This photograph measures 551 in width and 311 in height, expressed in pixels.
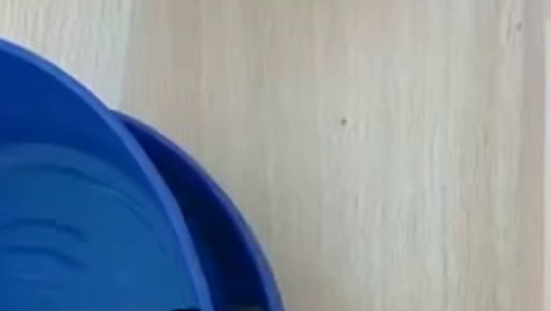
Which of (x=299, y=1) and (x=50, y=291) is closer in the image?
(x=50, y=291)

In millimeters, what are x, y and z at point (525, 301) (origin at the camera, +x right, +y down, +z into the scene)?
(106, 64, 307)

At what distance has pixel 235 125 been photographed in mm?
192

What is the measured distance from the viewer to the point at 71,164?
13.6 centimetres

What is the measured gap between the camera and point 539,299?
12.06 inches

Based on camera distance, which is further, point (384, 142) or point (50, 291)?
point (384, 142)

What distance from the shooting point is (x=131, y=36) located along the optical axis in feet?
0.680

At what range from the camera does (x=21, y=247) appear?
0.136 meters

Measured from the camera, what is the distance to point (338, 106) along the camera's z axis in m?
0.187

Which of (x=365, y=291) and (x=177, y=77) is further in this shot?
(x=177, y=77)

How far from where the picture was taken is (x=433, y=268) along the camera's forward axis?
0.171 meters

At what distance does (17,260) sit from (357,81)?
0.100 meters

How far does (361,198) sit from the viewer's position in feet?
0.588

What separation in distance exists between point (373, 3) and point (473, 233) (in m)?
0.067

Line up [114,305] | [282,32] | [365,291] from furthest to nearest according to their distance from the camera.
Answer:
[282,32] → [365,291] → [114,305]

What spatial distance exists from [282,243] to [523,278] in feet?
0.557

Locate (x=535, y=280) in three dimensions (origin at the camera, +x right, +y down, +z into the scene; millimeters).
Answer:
(111, 55, 309)

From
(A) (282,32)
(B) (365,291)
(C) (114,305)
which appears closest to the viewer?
(C) (114,305)

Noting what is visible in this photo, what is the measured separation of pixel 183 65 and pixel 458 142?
0.260 feet

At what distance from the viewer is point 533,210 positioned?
0.317m

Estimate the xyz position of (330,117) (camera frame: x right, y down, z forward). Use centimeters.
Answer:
(1.4, -1.0, 18.7)

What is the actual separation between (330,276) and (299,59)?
6.1cm

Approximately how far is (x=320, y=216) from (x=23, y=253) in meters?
0.078
